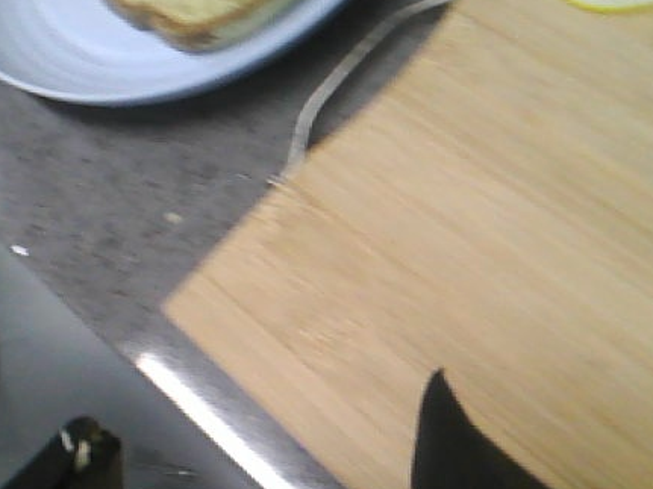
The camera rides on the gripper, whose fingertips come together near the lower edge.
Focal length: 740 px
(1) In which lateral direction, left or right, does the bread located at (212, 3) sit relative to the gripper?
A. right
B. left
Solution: B
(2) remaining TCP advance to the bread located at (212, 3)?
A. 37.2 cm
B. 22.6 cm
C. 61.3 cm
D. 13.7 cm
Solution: B
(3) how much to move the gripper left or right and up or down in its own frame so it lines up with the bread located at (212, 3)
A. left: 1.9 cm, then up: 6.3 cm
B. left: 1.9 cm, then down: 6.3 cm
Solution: A
